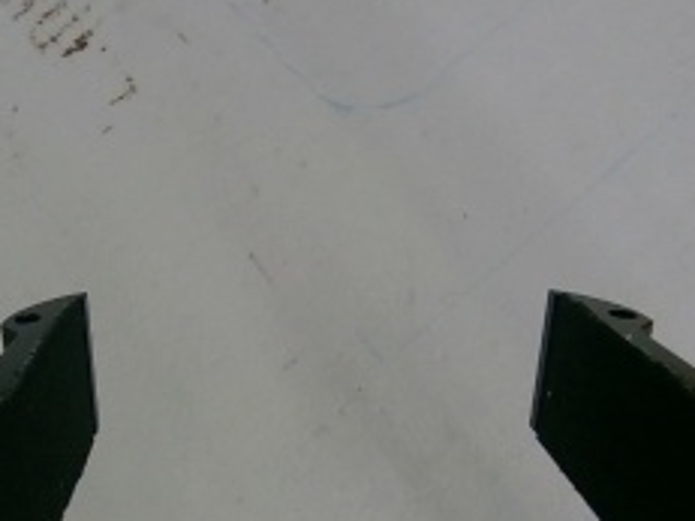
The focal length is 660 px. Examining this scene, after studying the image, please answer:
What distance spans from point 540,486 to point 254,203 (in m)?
0.150

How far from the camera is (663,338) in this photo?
10.12 inches

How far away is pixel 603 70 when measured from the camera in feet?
0.921

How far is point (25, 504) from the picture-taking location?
2.75 inches

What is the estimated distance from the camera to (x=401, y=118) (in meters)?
0.274

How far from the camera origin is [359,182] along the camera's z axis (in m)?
0.268

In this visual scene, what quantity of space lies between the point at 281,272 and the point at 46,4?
16.5cm

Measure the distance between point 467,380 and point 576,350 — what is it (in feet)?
0.510

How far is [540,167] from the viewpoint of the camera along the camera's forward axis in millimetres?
271

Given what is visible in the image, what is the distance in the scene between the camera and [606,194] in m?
0.269

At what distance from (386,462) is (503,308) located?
7.3 centimetres

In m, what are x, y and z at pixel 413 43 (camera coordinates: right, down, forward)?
(0.026, -0.089, 0.282)

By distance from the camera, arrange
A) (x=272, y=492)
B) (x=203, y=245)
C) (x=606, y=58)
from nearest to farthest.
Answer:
(x=272, y=492)
(x=203, y=245)
(x=606, y=58)

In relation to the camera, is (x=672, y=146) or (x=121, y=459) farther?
(x=672, y=146)

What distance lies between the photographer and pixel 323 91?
0.277m

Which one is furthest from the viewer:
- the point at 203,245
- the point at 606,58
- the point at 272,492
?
the point at 606,58

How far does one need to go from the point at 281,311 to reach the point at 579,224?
0.388 feet

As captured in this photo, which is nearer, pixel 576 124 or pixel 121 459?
pixel 121 459

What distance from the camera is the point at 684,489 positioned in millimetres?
77

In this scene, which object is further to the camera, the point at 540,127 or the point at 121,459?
the point at 540,127

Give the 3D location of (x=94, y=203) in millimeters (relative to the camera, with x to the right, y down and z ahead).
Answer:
(-106, -24, 264)

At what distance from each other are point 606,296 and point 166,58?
7.92 inches

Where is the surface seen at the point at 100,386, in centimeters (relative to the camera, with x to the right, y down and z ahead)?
(-9.8, 5.0, 24.6)
